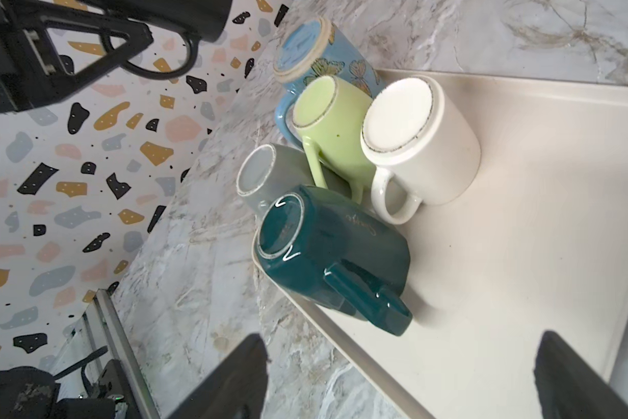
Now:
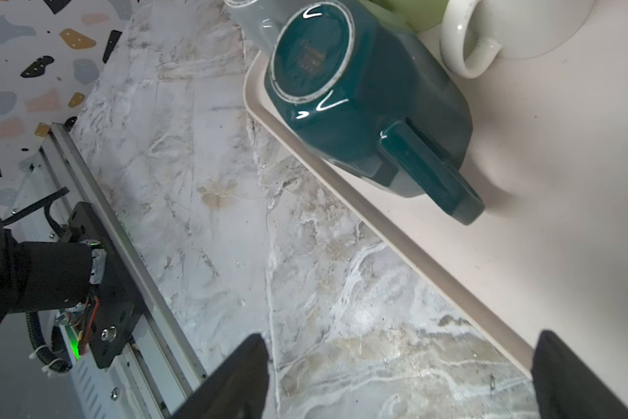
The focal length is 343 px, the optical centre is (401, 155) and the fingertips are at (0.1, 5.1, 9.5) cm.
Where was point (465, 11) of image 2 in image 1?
[382, 185]
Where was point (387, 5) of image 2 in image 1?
[347, 179]
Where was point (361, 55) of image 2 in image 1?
[307, 224]
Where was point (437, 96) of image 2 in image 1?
[368, 241]
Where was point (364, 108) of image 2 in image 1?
[311, 257]
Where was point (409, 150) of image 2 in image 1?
[345, 282]
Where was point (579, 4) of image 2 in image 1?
[465, 167]
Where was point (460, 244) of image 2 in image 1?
[405, 355]
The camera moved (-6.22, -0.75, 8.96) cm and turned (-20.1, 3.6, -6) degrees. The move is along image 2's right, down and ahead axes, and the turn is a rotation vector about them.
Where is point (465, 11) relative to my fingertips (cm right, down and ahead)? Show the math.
Same point in image 1: (382, 185)
Lens distortion: small
Corrected for the turn = (382, 185) rotated by (20.1, -3.6, 6) degrees = (362, 59)
Disparity in x = 362 - 465 = -103 px
Pixels from centre = 362 - 401 = -39 px
Depth = (focal length * move right - pixels from centre * move ahead) / disparity = (343 * (-6.22) - (-39) * 8.96) / (-103) = (-2133.46 - (-349.44)) / (-103) = -1784.02 / (-103) = 17.3 cm
Right of the camera ~ 3.2 cm
Down from the camera ~ -6.8 cm
From the fingertips = (right, down, depth) - fingertips = (3.2, -6.8, 17.3) - (0.1, 5.1, 9.5) = (3.1, -11.9, 7.8) cm
Between the fingers? no
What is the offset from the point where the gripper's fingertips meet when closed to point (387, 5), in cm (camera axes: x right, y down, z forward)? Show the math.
Same point in image 1: (347, 179)
Lens distortion: small
Corrected for the turn = (347, 179) rotated by (20.1, -3.6, 6) degrees = (326, 48)
Disparity in x = 326 - 387 = -61 px
Pixels from centre = 326 - 401 = -75 px
Depth = (focal length * move right - pixels from centre * move ahead) / disparity = (343 * (-6.22) - (-75) * 8.96) / (-61) = (-2133.46 - (-672)) / (-61) = -1461.46 / (-61) = 24.0 cm
Right of the camera ~ -1.0 cm
Down from the camera ~ -9.7 cm
From the fingertips = (right, down, depth) - fingertips = (-1.0, -9.7, 24.0) - (0.1, 5.1, 9.5) = (-1.1, -14.8, 14.5) cm
Between the fingers? no
